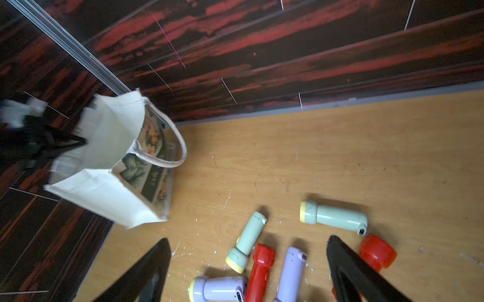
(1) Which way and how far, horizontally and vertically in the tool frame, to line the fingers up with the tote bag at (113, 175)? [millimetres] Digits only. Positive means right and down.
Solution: (-263, +104)
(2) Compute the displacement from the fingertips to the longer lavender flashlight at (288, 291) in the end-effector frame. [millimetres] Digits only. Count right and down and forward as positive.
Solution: (+76, +257, +105)
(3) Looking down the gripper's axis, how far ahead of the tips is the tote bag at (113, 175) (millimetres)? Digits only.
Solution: 216
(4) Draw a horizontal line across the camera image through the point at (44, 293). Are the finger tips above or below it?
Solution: above
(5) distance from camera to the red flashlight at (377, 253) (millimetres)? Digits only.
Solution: 275
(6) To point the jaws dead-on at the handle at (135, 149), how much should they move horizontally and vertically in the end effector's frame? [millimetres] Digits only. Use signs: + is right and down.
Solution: (-236, +72)
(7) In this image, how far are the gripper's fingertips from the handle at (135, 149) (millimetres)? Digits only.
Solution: 358
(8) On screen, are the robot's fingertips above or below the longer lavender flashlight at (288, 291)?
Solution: above
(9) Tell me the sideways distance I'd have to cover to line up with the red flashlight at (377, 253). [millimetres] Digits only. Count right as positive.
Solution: +214
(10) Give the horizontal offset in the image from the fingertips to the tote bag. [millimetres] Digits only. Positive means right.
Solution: -263
